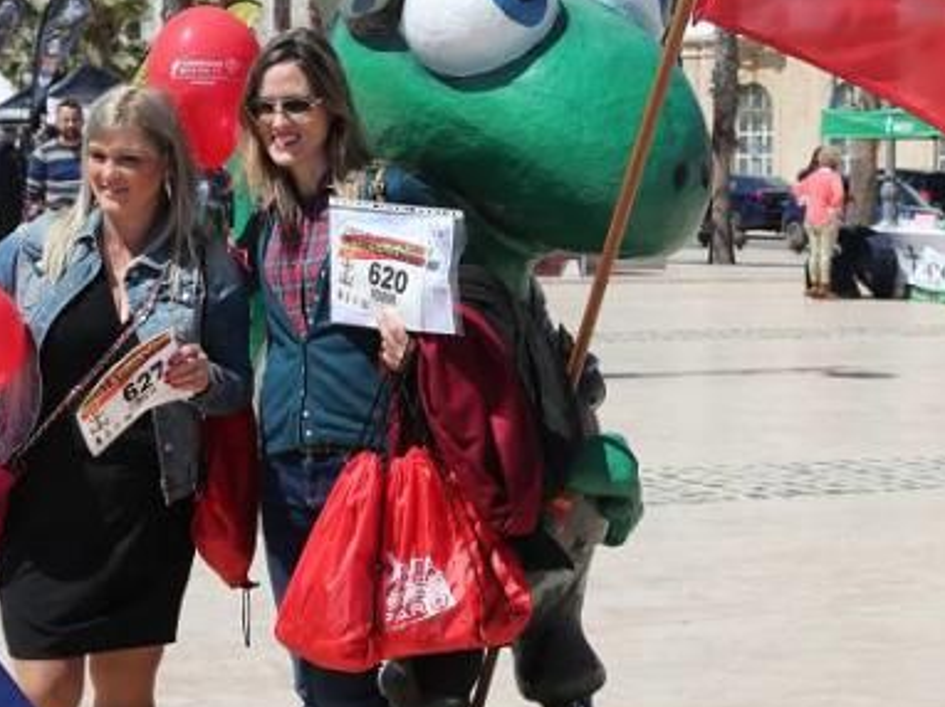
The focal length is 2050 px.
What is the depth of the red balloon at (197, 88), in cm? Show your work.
Endpoints: (234, 11), (198, 171)
Real size ≈ 35.7 cm
Apparent size = sqrt((234 - 198)^2 + (171 - 11)^2) = 164 px
Distance from the camera = focal length * real size / apparent size = 2050 * 35.7 / 164 = 446.2 cm
